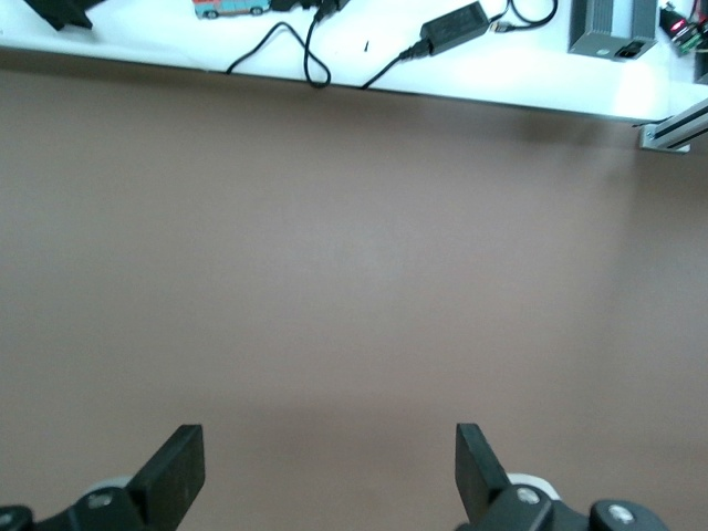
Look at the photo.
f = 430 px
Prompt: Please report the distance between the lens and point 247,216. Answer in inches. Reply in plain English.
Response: Maybe 25.8 inches.

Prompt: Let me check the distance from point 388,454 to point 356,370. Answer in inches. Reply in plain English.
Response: It's about 5.3 inches.

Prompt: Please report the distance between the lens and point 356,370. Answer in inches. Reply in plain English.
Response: That's 25.5 inches.

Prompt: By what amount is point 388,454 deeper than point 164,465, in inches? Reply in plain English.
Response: 20.4 inches more distance.

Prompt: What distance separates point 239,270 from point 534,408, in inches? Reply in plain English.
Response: About 19.7 inches, straight-line.

